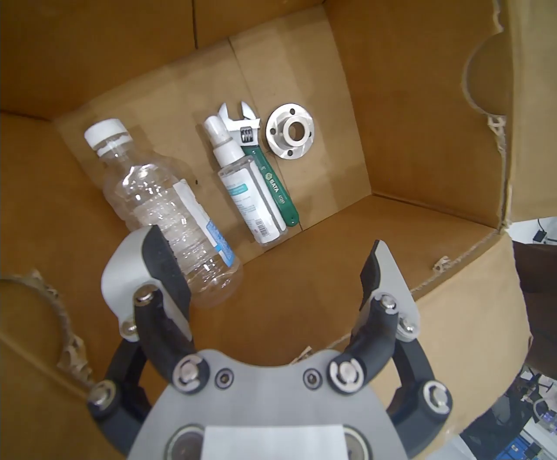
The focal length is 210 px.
Could you estimate how far the cardboard box at x=392, y=109 is from the camera? Reply in plain English.
Answer: The depth is 20.0 cm.
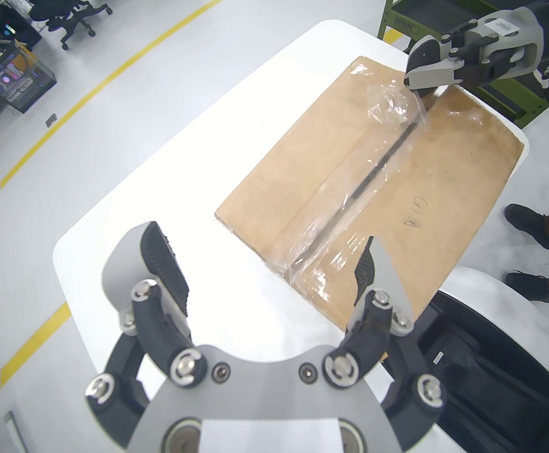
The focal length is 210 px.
Could you estimate how far the spot at pixel x=392, y=236 is from the camera? Reply in plain English.
Answer: The depth is 21.4 cm.
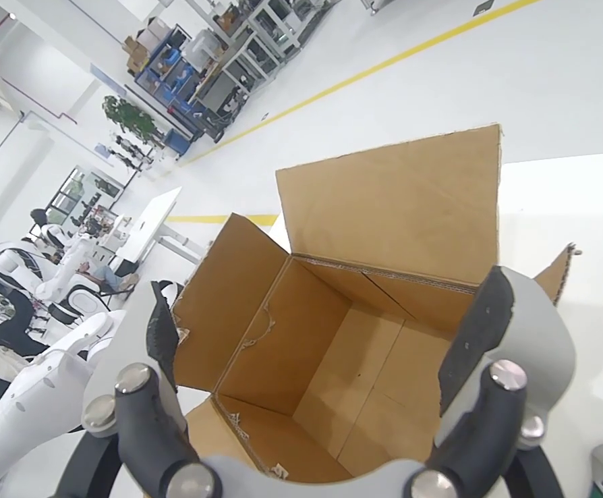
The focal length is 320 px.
Could you estimate how far the box at x=386, y=218 is from the camera? Reply in plain English.
Answer: The depth is 31.0 cm.
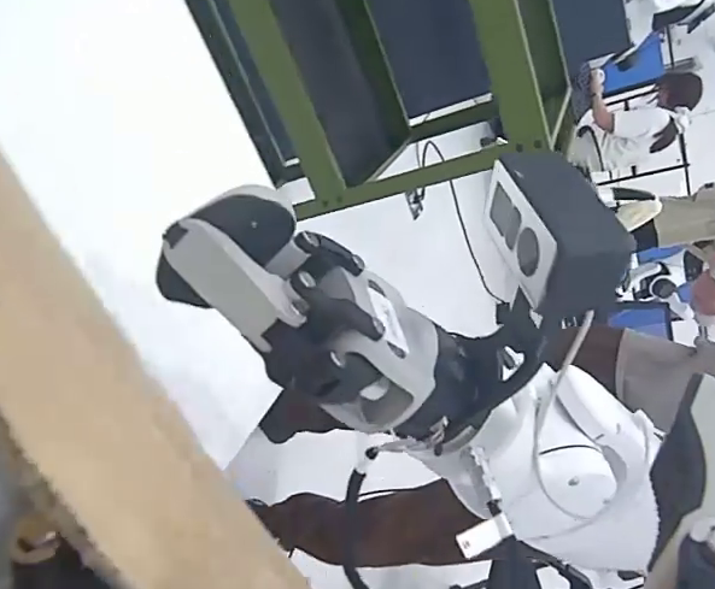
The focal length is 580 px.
Could you estimate how far the spot at pixel x=416, y=357 is from the camera? Reply in plain English.
Answer: The depth is 24.8 cm.
